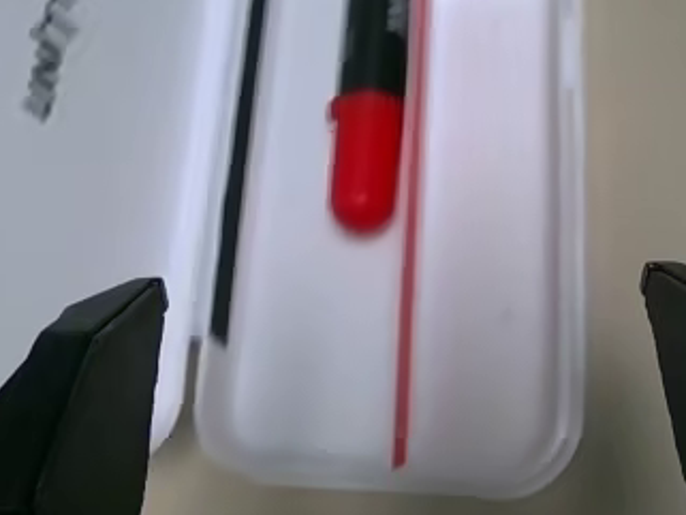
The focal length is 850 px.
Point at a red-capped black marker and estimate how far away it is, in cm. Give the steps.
Position in the image: (366, 112)
Edges: (350, 16), (407, 20)
Size in the image = √((407 - 350)² + (20 - 16)²) = 57 px
Real size ≈ 1.5 cm
Depth = focal length · real size / size in the image = 850 · 1.5 / 57 = 22.4 cm
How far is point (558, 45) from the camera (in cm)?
20.8
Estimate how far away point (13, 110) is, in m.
0.183
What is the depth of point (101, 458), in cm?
9.8
